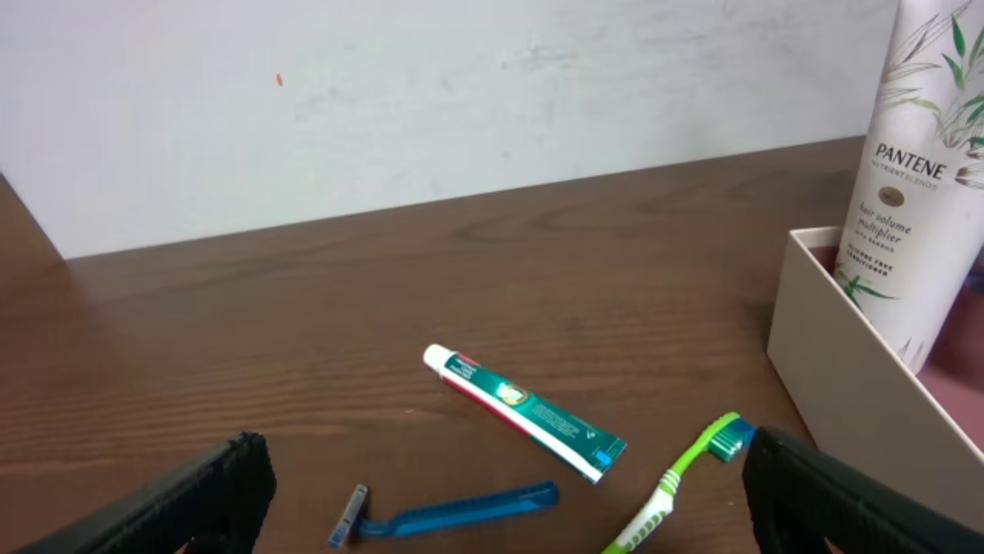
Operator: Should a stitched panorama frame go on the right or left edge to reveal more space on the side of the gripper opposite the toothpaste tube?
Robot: left
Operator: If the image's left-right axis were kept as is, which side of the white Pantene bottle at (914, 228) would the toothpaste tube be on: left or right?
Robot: left
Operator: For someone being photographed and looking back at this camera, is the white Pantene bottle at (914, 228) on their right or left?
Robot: left
